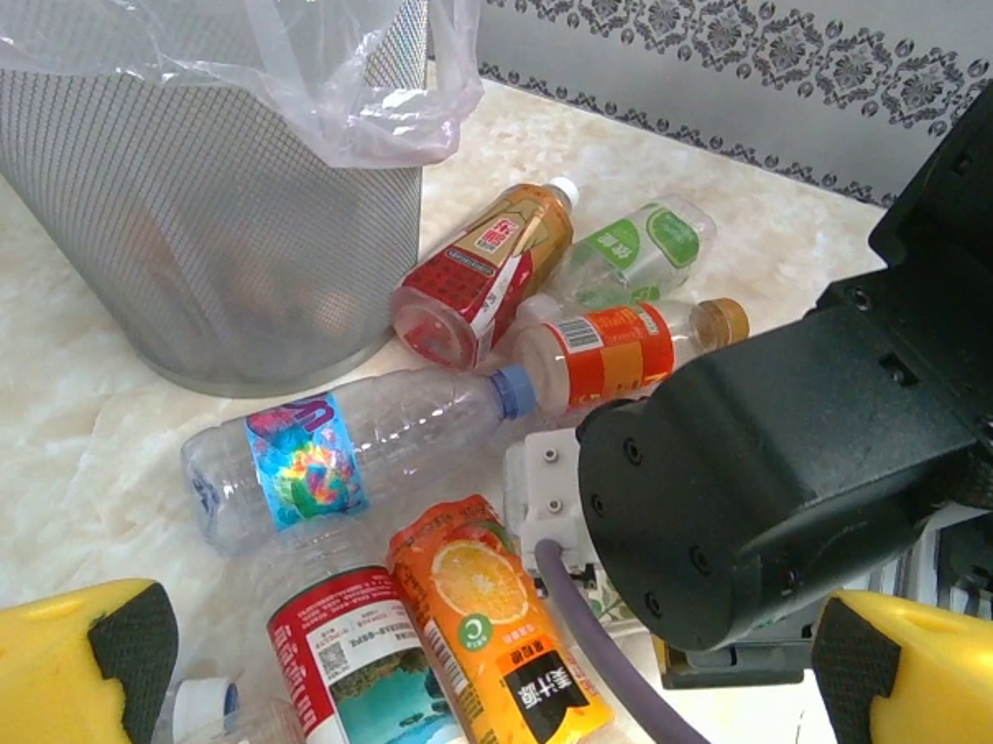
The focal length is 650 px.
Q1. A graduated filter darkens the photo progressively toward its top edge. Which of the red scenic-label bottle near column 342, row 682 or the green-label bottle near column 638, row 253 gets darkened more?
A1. the green-label bottle

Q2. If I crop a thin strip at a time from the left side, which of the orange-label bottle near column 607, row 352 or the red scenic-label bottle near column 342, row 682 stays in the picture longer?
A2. the orange-label bottle

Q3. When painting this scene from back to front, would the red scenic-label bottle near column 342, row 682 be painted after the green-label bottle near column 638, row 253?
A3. yes

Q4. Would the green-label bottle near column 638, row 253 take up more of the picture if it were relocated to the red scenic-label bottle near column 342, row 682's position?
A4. yes

